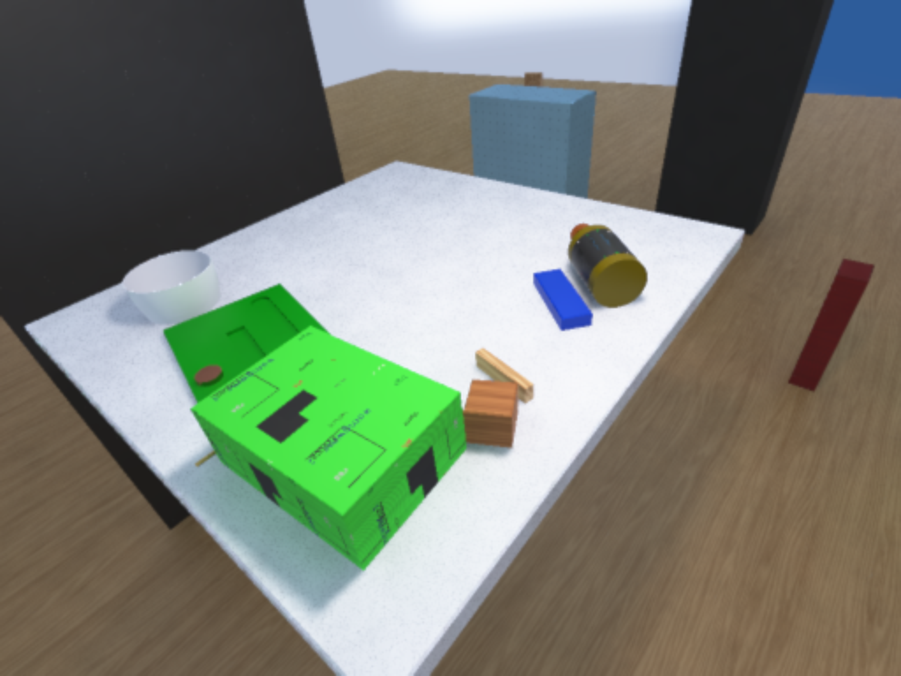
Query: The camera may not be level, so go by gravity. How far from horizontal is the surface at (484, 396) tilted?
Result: Approximately 0°.
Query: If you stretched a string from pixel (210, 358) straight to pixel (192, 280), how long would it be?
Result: Approximately 120 mm.
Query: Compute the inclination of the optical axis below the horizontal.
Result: Approximately 38°.
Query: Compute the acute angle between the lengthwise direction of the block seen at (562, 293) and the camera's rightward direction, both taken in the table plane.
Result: Approximately 80°.
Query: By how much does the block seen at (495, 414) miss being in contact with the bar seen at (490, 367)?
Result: Approximately 15 mm.
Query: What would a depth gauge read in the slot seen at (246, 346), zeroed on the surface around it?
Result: Approximately 5 mm.
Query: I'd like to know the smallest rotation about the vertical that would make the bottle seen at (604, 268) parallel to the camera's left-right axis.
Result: Approximately 83°.
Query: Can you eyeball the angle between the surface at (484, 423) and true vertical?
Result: Approximately 1°.
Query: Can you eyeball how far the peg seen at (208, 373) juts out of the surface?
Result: Approximately 6 mm.
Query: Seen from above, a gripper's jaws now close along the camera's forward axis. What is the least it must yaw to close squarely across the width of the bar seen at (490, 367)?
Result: Approximately 53°.
